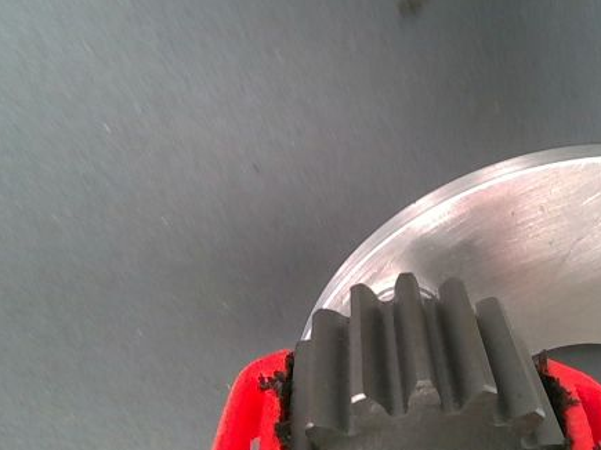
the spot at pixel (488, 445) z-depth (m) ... 0.072
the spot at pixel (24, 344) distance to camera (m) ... 0.137
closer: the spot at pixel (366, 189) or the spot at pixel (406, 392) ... spot at pixel (406, 392)
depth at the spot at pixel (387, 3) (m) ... 0.093
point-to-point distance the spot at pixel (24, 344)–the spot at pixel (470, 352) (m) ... 0.112
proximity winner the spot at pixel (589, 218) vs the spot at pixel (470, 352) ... spot at pixel (470, 352)
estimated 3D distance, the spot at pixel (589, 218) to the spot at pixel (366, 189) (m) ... 0.043
